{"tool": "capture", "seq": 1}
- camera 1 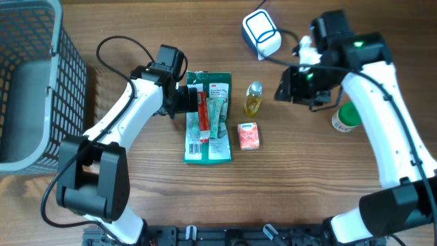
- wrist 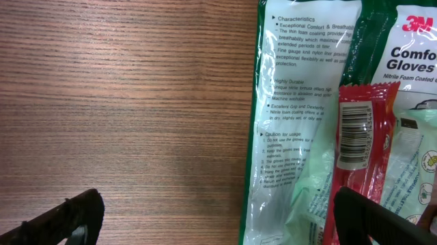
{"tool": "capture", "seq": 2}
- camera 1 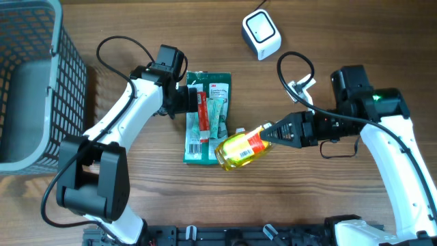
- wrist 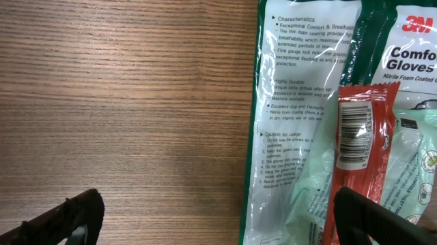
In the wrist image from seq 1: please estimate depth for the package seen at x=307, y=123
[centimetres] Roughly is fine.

14

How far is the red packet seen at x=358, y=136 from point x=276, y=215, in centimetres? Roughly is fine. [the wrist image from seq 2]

8

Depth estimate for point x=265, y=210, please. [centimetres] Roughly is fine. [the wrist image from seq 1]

15

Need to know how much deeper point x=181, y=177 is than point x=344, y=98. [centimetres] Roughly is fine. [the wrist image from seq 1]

6

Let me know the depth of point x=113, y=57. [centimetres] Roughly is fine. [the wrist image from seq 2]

14

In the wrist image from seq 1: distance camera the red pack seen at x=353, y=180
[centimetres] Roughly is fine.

11

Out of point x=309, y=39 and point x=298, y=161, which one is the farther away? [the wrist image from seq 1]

point x=298, y=161

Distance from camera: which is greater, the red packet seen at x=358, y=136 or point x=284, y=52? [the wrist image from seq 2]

point x=284, y=52

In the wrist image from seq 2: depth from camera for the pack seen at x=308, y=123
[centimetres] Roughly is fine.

14

